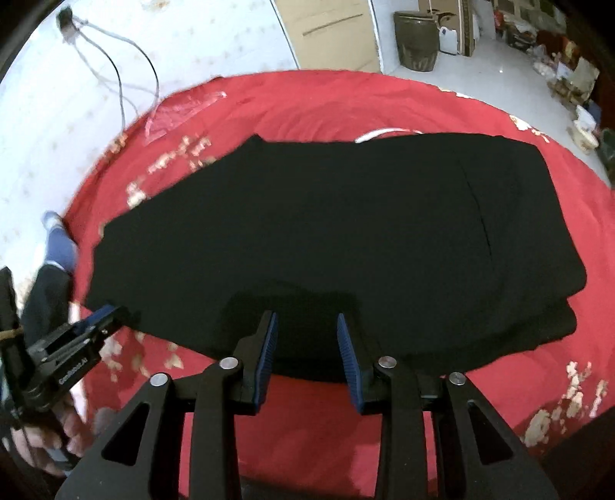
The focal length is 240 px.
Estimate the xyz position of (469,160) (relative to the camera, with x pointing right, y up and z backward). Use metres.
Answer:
(0.141, 0.085, -0.155)

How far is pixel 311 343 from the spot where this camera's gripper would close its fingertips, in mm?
28

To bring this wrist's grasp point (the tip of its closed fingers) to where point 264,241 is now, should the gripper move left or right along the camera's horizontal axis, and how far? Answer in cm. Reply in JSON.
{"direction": "left", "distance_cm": 3.5}

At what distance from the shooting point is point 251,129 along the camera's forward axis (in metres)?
0.28

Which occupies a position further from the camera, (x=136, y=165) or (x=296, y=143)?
(x=136, y=165)

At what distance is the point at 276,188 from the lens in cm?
20.9

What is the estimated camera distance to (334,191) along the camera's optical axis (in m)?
0.19

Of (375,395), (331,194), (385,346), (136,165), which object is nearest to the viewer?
(375,395)

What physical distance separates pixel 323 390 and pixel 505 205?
0.638 ft

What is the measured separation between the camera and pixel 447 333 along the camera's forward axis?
0.12 meters

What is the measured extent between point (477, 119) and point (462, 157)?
5.09 inches

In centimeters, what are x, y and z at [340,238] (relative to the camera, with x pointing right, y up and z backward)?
(2.5, 1.4, -17.0)

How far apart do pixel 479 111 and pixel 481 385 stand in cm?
32.4

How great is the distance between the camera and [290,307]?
0.532 feet

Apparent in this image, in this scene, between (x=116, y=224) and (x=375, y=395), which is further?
(x=116, y=224)

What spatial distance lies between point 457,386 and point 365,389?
0.03m

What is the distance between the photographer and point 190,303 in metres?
0.19

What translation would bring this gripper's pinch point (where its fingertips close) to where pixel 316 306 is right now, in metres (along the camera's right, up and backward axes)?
(0.006, 0.004, -0.027)

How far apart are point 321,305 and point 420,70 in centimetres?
196.1

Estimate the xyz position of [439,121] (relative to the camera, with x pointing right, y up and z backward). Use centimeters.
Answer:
(15.3, 15.5, -20.5)

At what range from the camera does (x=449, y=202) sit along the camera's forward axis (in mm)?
150

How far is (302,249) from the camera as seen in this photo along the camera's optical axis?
0.18 meters

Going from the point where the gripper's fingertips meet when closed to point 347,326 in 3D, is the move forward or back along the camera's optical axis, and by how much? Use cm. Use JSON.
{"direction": "back", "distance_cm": 2.8}

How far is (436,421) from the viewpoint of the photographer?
6.0 cm

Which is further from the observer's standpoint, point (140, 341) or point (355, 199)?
point (140, 341)

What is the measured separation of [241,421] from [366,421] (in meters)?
0.09

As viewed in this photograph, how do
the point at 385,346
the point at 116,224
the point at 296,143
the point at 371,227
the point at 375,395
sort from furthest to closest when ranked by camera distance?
the point at 116,224, the point at 296,143, the point at 371,227, the point at 385,346, the point at 375,395
